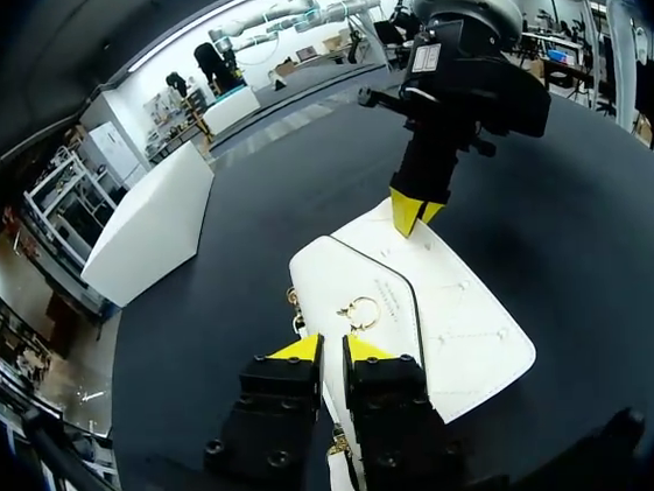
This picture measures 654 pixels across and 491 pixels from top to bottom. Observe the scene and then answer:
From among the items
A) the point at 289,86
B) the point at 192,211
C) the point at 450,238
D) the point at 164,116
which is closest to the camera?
the point at 450,238

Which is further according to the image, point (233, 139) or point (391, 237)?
point (233, 139)

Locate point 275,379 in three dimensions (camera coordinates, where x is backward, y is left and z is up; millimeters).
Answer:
(-74, 18, -46)

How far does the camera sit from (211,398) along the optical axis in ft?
0.754

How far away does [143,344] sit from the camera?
0.336 m

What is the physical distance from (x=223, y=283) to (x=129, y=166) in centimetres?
482.1

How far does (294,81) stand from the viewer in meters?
1.660

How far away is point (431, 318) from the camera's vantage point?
0.498 ft

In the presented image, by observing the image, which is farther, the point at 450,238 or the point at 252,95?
the point at 252,95

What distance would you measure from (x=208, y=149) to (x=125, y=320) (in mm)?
970

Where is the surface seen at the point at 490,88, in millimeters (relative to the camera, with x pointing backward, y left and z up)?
(-101, -97, 95)

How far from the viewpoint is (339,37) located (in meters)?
3.286

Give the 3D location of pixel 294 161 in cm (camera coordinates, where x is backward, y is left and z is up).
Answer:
(-53.6, 7.5, 19.1)

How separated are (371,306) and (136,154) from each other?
17.347 ft

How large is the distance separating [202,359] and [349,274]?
234 millimetres

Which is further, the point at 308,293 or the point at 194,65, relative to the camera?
the point at 194,65

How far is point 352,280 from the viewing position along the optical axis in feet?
0.657

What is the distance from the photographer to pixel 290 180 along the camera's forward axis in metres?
0.480

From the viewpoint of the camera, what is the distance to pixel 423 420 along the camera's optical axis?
5.7cm

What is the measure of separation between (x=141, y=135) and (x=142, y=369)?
536.8 cm

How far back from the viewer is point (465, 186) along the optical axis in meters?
0.298

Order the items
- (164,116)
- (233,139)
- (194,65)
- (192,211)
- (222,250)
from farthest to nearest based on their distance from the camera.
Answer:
1. (164,116)
2. (194,65)
3. (233,139)
4. (192,211)
5. (222,250)

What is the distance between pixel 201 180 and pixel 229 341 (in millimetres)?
505
